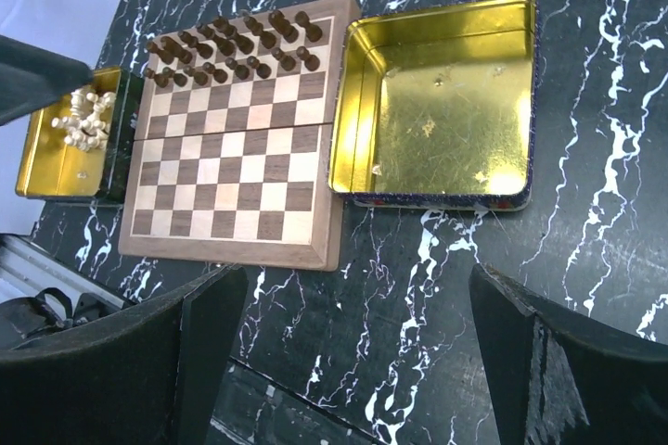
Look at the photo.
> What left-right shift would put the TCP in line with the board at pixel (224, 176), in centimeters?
left by 15.6 centimeters
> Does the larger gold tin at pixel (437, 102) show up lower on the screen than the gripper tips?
no
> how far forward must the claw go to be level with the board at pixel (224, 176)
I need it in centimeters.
approximately 24.5 centimeters
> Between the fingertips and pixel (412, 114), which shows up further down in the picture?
the fingertips
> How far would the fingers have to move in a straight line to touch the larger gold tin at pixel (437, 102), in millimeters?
approximately 281 millimeters
